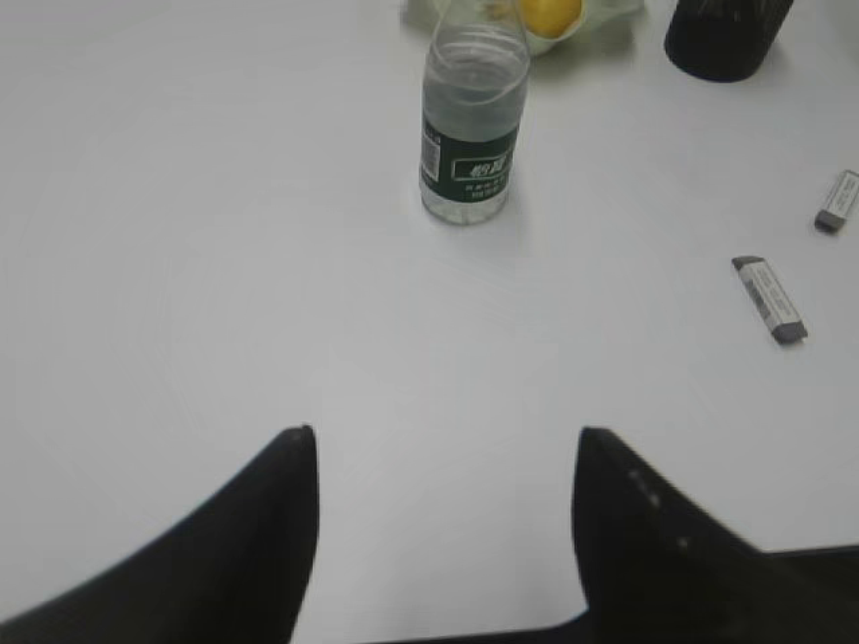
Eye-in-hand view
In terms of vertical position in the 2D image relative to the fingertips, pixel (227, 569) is further down.
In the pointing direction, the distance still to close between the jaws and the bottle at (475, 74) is 262 mm.
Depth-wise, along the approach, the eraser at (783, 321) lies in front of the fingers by 261 mm.
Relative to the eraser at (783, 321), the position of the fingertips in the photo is lower.
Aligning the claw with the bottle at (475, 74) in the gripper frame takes 19 mm right and 61 mm up.
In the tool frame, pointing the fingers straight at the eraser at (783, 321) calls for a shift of 203 mm right and 77 mm down.
